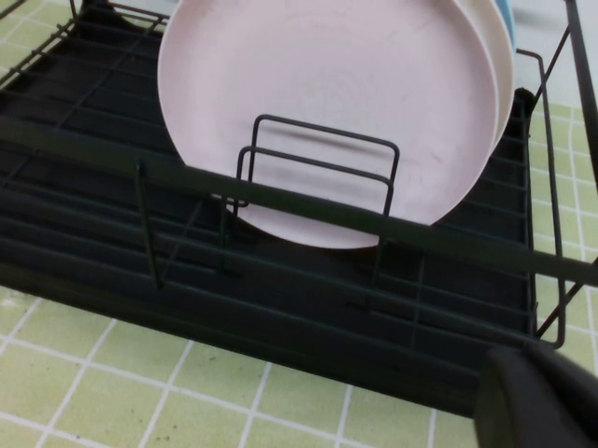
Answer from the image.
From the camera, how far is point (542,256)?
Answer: 247 mm.
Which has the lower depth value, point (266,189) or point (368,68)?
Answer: Point (266,189).
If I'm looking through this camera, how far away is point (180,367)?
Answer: 342 mm.
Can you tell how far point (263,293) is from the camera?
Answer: 363 mm.
